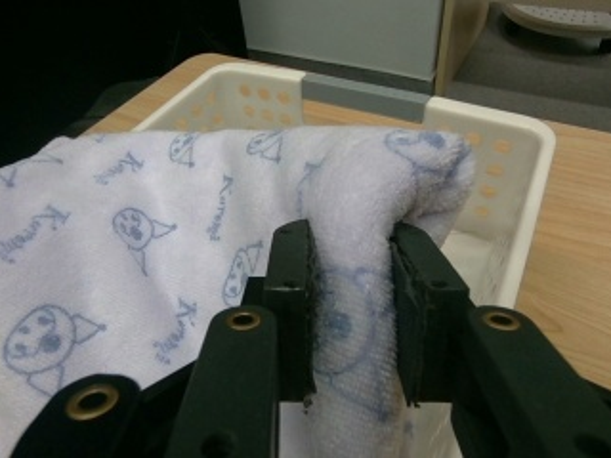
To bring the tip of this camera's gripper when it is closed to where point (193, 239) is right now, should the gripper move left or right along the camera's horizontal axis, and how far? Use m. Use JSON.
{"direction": "left", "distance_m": 0.051}

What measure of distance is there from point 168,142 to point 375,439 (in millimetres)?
145

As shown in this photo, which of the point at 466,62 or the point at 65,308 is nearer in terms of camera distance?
the point at 65,308

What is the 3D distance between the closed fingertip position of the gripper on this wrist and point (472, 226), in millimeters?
168

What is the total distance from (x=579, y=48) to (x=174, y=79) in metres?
1.61

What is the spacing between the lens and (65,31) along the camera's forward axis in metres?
0.92

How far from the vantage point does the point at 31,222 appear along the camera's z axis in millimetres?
146

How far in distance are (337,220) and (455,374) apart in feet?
0.14

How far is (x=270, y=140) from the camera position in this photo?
160mm

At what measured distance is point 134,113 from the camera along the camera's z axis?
405 mm

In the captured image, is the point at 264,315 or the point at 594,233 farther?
the point at 594,233

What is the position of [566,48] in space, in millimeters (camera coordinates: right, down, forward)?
(944, -653, 1478)

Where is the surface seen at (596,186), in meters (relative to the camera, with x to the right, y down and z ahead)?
(0.199, -0.029, 0.279)

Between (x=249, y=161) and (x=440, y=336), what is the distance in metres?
0.11

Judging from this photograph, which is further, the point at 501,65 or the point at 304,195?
the point at 501,65

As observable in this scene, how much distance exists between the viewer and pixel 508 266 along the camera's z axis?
0.15 meters

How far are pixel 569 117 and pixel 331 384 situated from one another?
4.718 ft

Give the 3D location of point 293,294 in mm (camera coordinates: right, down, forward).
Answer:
(-2, 12, 75)

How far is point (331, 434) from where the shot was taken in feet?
0.28

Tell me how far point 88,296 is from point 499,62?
1.66 m

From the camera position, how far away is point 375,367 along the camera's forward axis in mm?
87

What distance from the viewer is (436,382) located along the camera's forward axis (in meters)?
0.08

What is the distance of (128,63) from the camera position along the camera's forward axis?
1086 millimetres

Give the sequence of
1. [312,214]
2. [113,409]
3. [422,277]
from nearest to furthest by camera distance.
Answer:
1. [113,409]
2. [422,277]
3. [312,214]

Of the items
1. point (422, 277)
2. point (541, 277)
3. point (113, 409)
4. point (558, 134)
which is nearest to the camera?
point (113, 409)

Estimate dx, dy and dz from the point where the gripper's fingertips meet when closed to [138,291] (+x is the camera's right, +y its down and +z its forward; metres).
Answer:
(-0.065, 0.014, 0.024)

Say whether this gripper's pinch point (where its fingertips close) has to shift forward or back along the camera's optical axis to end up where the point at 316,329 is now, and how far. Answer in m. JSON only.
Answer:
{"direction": "back", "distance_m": 0.020}
